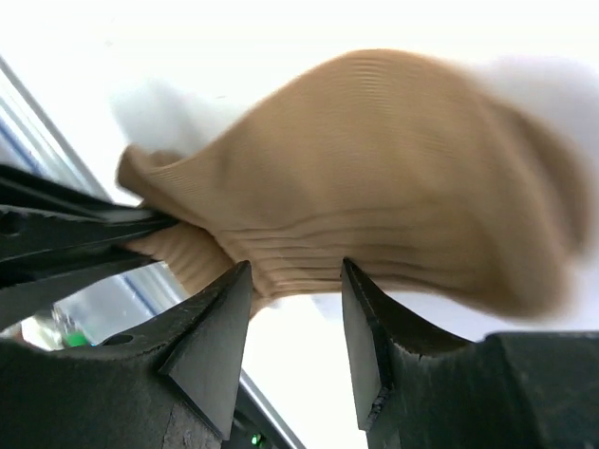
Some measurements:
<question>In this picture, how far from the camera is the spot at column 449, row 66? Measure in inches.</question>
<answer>3.5 in</answer>
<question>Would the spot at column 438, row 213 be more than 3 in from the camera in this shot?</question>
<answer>Yes</answer>
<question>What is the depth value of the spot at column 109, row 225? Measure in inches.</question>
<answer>6.5 in</answer>
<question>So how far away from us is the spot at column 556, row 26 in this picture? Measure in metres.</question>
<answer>0.072 m</answer>
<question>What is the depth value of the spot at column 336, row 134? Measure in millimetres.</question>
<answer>111 mm</answer>
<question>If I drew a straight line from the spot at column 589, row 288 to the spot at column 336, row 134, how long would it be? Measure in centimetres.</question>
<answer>8.3 cm</answer>
